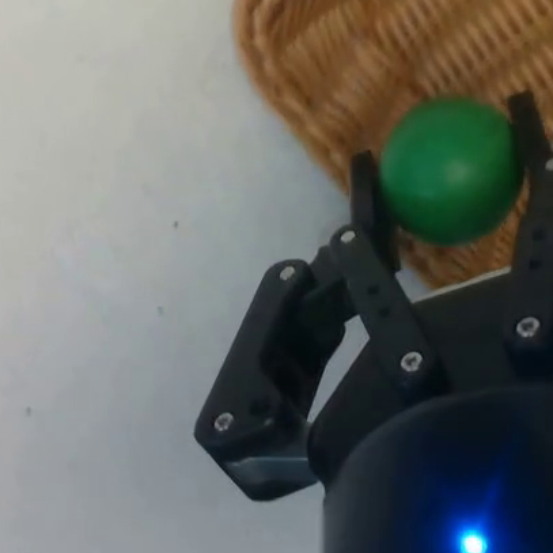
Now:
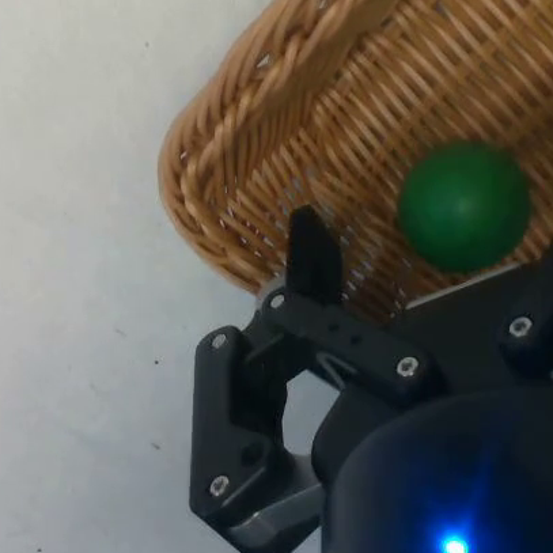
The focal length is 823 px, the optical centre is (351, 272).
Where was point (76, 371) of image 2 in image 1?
[98, 225]
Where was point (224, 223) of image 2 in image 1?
[283, 62]
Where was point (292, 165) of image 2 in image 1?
[343, 28]
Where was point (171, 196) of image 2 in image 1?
[242, 26]
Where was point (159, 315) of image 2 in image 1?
[187, 176]
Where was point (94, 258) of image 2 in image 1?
[136, 110]
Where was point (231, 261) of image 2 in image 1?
[284, 102]
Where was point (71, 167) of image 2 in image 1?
[131, 14]
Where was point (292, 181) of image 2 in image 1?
[342, 42]
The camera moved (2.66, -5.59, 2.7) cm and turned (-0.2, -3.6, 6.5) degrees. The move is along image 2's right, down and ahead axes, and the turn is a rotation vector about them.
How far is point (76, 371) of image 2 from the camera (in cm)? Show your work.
In image 1: (98, 225)
Lens distortion: small
Without the rotation = (98, 225) rotated by (0.2, 3.6, -6.5) degrees = (150, 249)
Disparity in y = 249 - 371 = -122 px
Pixels from centre = 249 - 272 = -23 px
Depth = (focal length × move down - pixels from centre × move ahead) / disparity = (823 × (-5.59) - (-23) × 2.7) / (-122) = (-4600.57 - (-62.1)) / (-122) = -4538.47 / (-122) = 37.2 cm
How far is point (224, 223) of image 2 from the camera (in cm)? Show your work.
In image 1: (283, 62)
Lens distortion: small
Without the rotation = (283, 62) rotated by (0.2, 3.6, -6.5) degrees = (311, 66)
Disparity in y = 66 - 223 = -157 px
Pixels from centre = 66 - 272 = -206 px
Depth = (focal length × move down - pixels from centre × move ahead) / disparity = (823 × (-5.59) - (-206) × 2.7) / (-157) = (-4600.57 - (-556.2)) / (-157) = -4044.37 / (-157) = 25.8 cm
